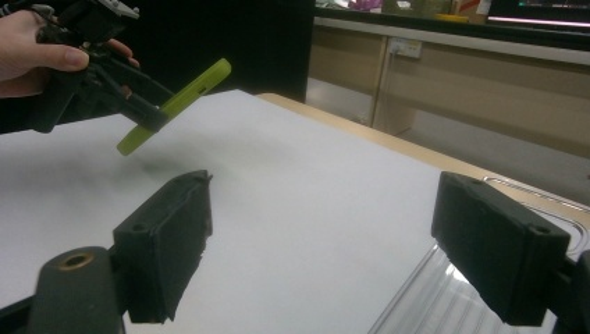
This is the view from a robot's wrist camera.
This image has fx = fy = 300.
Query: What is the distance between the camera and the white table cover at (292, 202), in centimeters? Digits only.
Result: 33.6
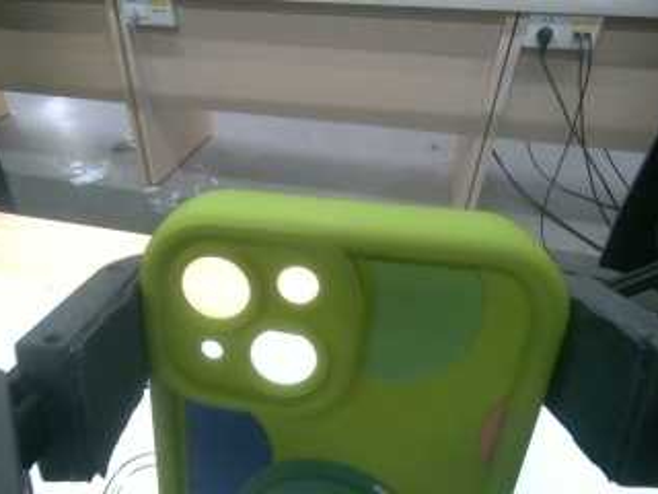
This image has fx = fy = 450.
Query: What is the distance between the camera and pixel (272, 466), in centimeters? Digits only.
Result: 9.8
